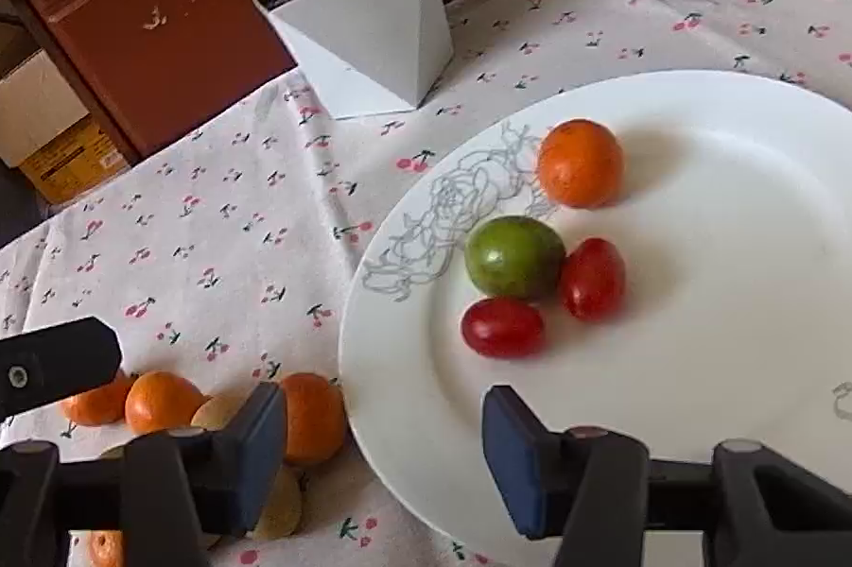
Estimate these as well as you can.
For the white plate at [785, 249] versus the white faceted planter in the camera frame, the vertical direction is down.
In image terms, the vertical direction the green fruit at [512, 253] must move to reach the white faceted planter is up.
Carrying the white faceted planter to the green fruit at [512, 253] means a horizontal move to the right in the frame.
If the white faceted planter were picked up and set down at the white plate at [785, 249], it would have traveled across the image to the right.
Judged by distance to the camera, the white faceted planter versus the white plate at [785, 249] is farther.
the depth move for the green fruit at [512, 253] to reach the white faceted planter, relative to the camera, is farther
